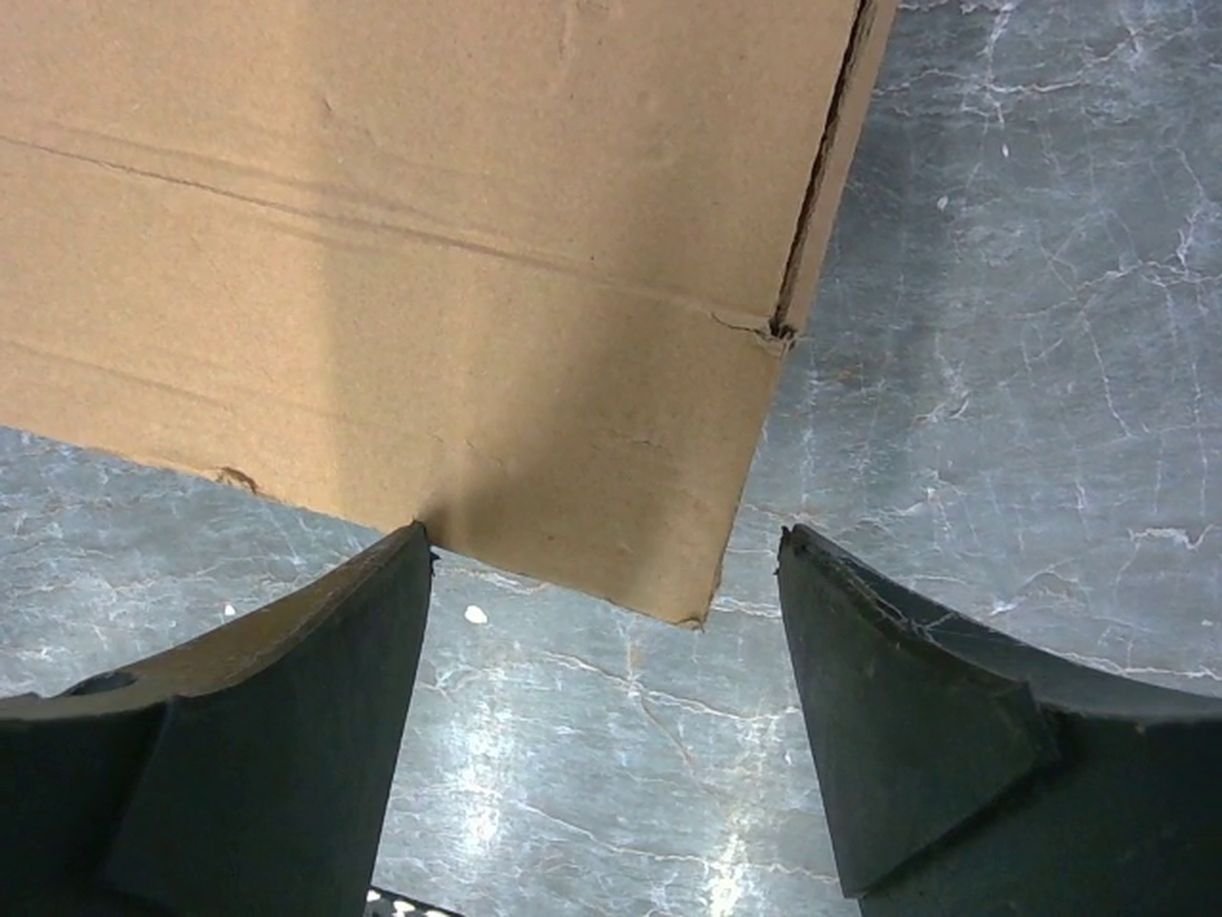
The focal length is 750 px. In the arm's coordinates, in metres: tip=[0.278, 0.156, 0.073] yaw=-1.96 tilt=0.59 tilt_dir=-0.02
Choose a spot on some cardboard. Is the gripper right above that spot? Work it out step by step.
Cardboard: pixel (464, 266)
Going straight down, the gripper lands at: (601, 545)
Gap right in the picture ≈ -0.021 m
Gap up in the picture ≈ 0.055 m
Picture right, in the arm's axes = (cos(yaw), sin(yaw)) = (cos(-1.96), sin(-1.96)) = (-0.379, -0.925)
Picture up, in the arm's axes = (-sin(yaw), cos(yaw)) = (0.925, -0.379)
Move = gap right × picture right + gap up × picture up = -0.021 × (-0.379, -0.925) + 0.055 × (0.925, -0.379) = (0.059, -0.001) m
New position = tip + move = (0.278, 0.156) + (0.059, -0.001) = (0.337, 0.155) m
Length of the move = √(0.059² + (-0.001)²) = 0.059 m
Lined up (within 0.02 m)? 0.059 ≥ 0.02, so no
